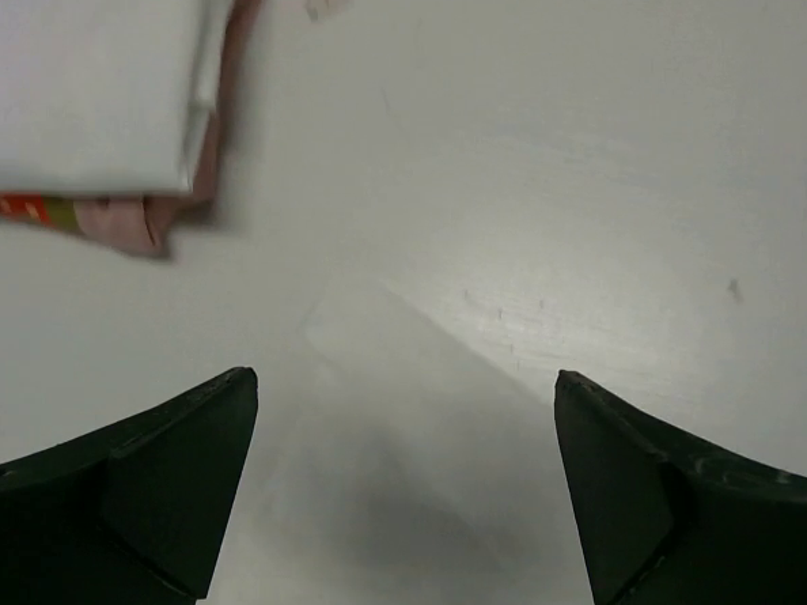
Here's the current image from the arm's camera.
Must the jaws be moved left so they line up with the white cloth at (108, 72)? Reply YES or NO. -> YES
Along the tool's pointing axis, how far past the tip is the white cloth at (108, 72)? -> 15.2 centimeters
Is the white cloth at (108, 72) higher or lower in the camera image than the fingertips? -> higher
